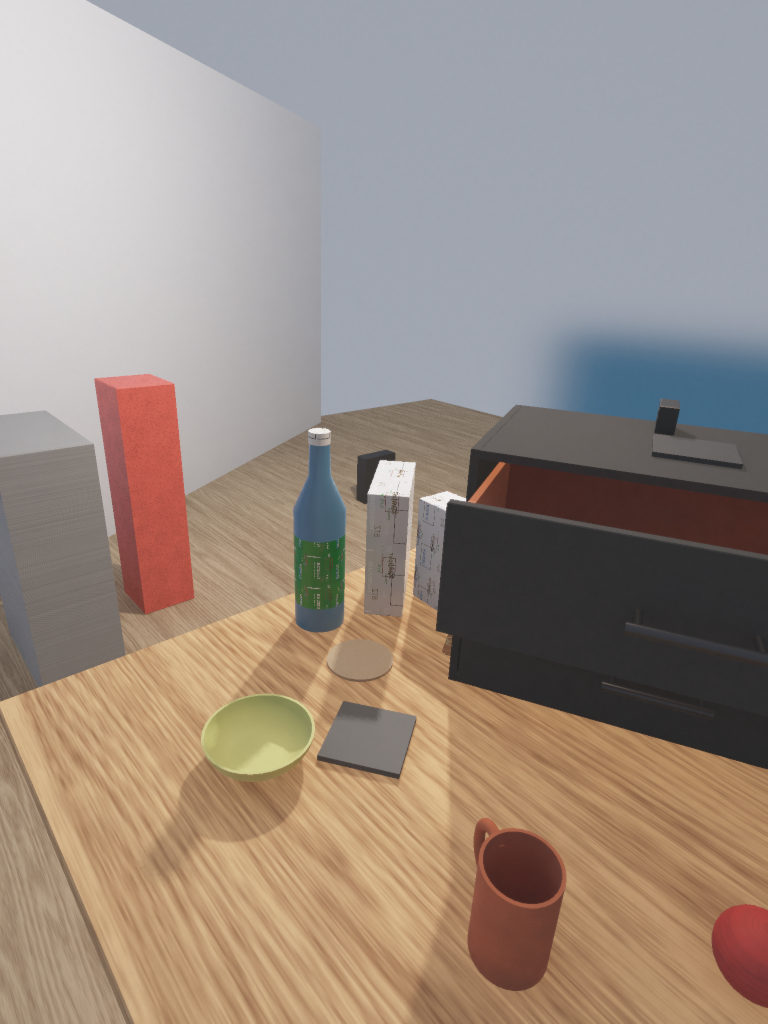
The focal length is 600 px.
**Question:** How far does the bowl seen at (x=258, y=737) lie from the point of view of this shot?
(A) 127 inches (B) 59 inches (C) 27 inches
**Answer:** C

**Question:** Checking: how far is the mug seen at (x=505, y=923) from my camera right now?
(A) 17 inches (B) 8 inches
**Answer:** A

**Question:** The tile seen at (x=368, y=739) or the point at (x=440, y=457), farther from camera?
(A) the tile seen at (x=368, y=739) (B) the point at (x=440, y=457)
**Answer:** B

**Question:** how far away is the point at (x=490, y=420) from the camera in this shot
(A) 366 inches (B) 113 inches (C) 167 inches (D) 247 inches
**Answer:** D

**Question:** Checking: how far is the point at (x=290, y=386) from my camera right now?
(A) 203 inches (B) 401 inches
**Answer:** A

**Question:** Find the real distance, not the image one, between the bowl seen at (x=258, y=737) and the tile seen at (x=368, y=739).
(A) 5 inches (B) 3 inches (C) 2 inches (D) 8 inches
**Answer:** A

